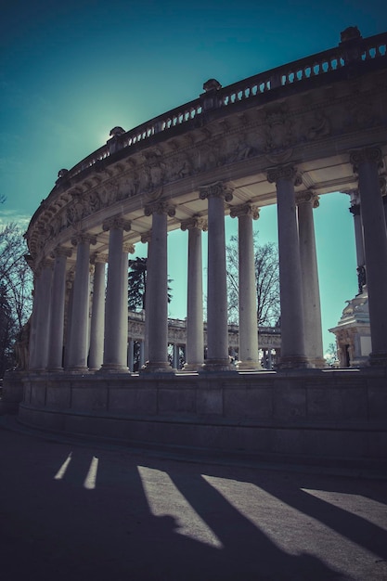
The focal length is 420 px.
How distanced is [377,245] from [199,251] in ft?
40.0

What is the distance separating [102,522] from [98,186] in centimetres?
2348

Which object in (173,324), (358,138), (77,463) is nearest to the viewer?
(77,463)

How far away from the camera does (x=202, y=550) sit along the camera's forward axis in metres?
7.35

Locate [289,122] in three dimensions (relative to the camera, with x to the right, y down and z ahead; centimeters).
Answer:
(470, -824, 2059)

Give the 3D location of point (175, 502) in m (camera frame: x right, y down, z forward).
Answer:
(-0.45, 5.42, 10.70)

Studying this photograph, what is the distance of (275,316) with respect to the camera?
55156mm

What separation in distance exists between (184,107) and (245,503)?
2123 cm

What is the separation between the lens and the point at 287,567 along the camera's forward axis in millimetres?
6719

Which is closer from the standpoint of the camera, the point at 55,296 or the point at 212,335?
the point at 212,335

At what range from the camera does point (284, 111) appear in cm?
2048

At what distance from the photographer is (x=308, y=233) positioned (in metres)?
23.2

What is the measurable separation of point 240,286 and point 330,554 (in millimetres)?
17413

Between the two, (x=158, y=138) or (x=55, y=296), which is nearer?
(x=158, y=138)

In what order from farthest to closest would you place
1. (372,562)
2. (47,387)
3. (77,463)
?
(47,387) → (77,463) → (372,562)

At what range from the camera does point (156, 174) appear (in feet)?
82.0

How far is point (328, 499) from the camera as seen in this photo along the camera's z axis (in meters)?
11.1

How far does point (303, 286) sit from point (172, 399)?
915cm

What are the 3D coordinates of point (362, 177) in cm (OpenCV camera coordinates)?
(745, -498, 1847)

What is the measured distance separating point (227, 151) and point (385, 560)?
1953cm

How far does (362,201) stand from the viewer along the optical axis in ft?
59.8

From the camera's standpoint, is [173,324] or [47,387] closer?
[47,387]

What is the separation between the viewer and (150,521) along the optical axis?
29.7ft
